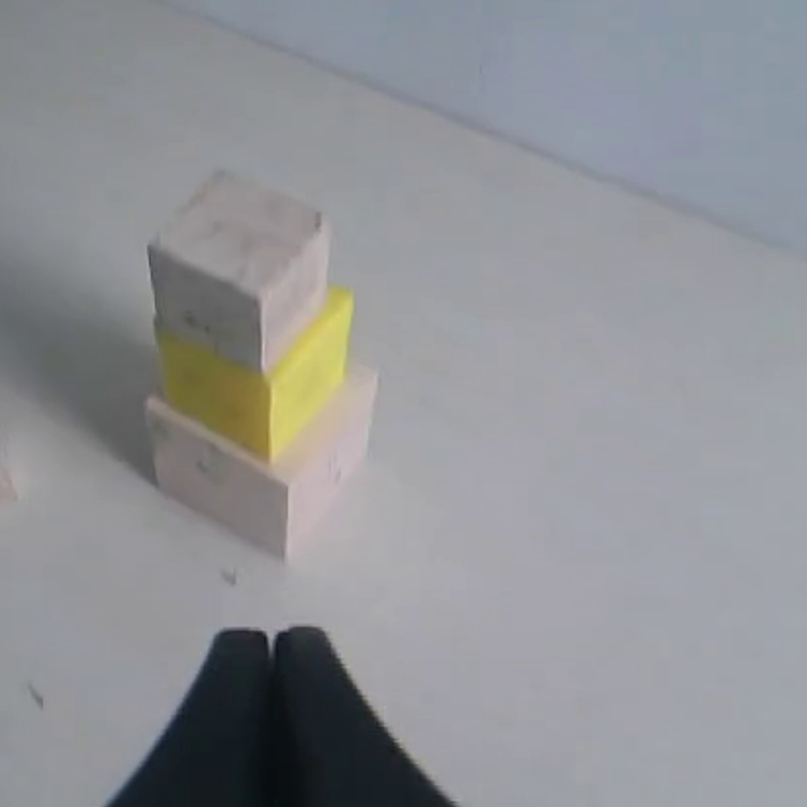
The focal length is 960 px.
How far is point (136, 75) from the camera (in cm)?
72.6
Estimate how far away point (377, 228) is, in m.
0.627
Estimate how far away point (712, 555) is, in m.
0.485
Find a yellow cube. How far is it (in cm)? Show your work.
Position in the image: (247, 406)
Edges: (171, 403), (344, 364)
Apparent size = sqrt((344 - 171)^2 + (403 - 364)^2) = 177 px
Real size ≈ 8.1 cm
Depth = focal length * real size / apparent size = 960 * 8.1 / 177 = 43.9 cm
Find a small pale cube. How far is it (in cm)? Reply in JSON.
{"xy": [273, 504], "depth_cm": 44.8}
